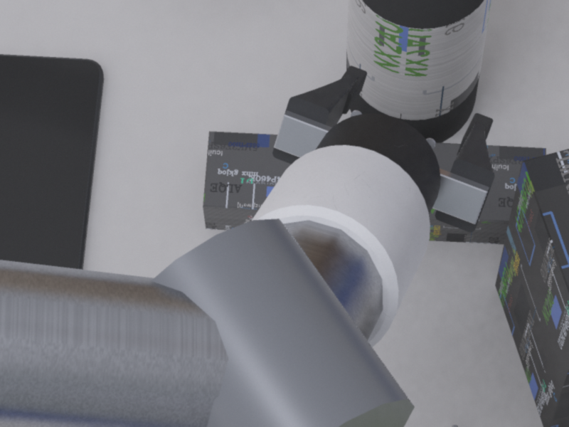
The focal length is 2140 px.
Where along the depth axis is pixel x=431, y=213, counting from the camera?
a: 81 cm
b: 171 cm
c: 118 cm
c
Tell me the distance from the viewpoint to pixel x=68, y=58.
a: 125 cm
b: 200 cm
a
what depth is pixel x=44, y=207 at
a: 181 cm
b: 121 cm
b
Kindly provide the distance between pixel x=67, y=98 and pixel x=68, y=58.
3 cm
